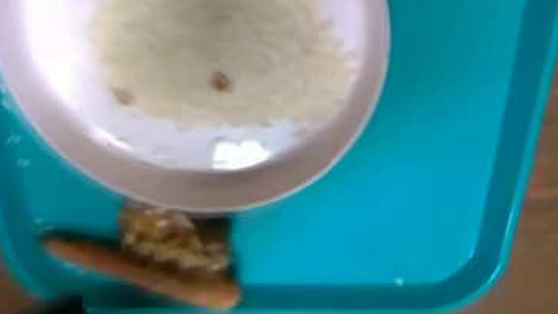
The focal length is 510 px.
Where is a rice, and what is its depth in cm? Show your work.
Pixel: (223, 53)
Endpoints: (93, 14), (320, 8)
Apparent size = sqrt((320 - 93)**2 + (14 - 8)**2) = 227 px
True size ~ 11.0 cm
Depth = focal length * true size / apparent size = 510 * 11.0 / 227 = 24.7 cm
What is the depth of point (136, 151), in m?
0.275
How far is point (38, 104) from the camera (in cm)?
25.1
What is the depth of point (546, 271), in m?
0.334
